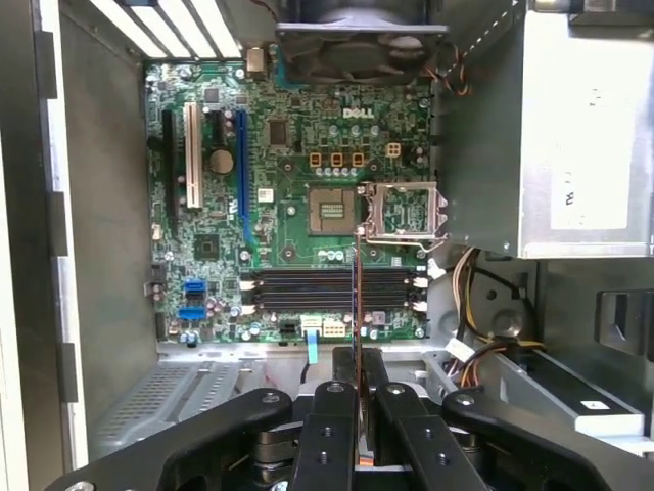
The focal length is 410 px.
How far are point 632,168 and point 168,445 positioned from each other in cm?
25.6

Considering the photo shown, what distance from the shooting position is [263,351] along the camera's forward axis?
381mm

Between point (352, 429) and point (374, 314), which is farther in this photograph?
point (374, 314)

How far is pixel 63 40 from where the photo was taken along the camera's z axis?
0.24m

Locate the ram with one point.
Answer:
[355,292]

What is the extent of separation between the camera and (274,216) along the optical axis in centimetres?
35.6

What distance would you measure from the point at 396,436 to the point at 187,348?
1.052 ft

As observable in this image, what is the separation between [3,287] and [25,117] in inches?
3.30

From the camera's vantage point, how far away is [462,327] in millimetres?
368

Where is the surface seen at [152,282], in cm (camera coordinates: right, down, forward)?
(-15.1, 2.8, 34.7)

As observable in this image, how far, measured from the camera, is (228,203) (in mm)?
353

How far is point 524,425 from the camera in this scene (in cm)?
9.5

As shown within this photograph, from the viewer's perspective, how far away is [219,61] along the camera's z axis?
34.2 cm

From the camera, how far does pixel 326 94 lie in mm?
347

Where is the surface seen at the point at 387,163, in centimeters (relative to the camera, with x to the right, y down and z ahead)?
(5.3, -7.6, 35.4)

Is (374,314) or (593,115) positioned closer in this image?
(593,115)

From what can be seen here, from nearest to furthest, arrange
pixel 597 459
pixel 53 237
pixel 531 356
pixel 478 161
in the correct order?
pixel 597 459 → pixel 53 237 → pixel 478 161 → pixel 531 356

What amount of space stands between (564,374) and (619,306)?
83 mm
